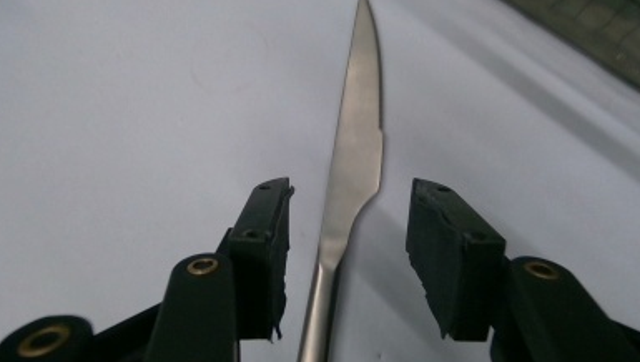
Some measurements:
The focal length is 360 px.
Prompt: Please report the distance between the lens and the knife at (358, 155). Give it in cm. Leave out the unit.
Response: 15.3

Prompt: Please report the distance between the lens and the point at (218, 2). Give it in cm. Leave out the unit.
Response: 18.5

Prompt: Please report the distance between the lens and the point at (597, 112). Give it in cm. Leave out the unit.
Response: 14.6

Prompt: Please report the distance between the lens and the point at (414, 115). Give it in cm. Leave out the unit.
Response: 15.5

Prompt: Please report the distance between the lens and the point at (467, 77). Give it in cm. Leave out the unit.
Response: 15.7

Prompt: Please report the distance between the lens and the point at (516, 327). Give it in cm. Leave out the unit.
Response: 6.3

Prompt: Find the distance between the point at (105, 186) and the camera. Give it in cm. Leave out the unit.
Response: 16.5

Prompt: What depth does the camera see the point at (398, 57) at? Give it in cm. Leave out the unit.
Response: 16.3

